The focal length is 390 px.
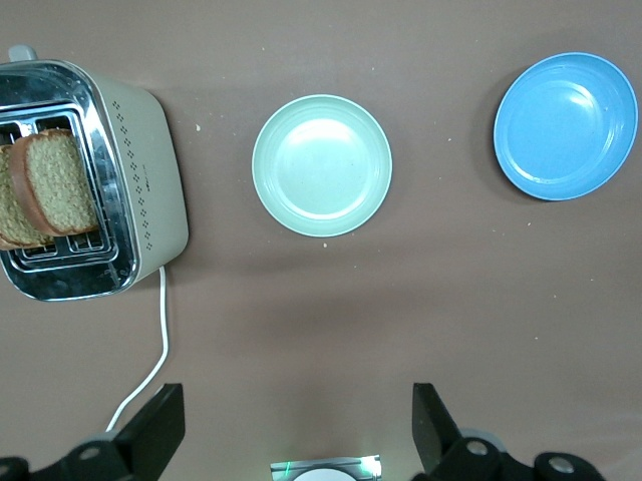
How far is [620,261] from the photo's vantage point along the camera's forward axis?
59.9cm

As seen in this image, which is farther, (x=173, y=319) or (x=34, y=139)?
(x=173, y=319)

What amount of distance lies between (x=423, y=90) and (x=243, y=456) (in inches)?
26.63

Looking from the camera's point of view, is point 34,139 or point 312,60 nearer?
point 34,139

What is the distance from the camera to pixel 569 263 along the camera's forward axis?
601 mm

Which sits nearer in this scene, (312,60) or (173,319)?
(312,60)

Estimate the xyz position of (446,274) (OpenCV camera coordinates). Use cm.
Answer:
(19.2, 4.6, 60.9)

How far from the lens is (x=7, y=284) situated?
620mm

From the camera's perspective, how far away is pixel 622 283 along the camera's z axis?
23.89 inches

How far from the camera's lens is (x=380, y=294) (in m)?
0.617

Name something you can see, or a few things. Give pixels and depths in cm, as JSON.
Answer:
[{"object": "beige toaster", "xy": [150, 171], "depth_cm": 47.3}, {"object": "pale green plate", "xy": [322, 165], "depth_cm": 56.7}, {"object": "blue plate", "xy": [568, 124], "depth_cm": 54.7}]

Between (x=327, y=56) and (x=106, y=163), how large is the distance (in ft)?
1.060

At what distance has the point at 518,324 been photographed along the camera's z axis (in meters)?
0.626

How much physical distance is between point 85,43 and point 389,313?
59.4 cm

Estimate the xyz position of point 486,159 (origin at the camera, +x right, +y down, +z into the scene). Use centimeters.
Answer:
(23.7, -12.5, 56.7)

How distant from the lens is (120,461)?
101mm

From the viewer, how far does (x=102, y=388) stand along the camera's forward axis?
66.0 centimetres

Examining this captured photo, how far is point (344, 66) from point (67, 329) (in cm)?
60.4
